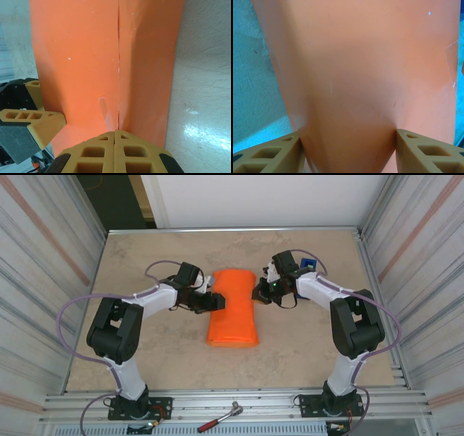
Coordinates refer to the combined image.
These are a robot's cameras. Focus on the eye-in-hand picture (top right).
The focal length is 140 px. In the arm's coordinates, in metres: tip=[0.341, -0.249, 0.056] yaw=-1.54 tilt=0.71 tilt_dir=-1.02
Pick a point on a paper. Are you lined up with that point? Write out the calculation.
Paper: pixel (359, 72)
Spot straight below the gripper: (348, 136)
Offset right in the picture ≈ -0.010 m, after correcting for the viewing angle (in raw pixels, the point is right of the landing spot)
Offset up in the picture ≈ 0.043 m
Picture right, in the arm's axes = (cos(yaw), sin(yaw)) = (cos(-1.54), sin(-1.54)) = (0.031, -1.000)
Picture up, in the arm's axes = (-sin(yaw), cos(yaw)) = (1.000, 0.031)
Move = offset right * picture right + offset up * picture up = -0.010 * (0.031, -1.000) + 0.043 * (1.000, 0.031) = (0.043, 0.011) m
Target = tip + move = (0.341, -0.249) + (0.043, 0.011) = (0.384, -0.238) m
Length of the move = sqrt(0.043^2 + 0.011^2) = 0.044 m
Lined up (within 0.02 m)? 0.044 >= 0.02, so no
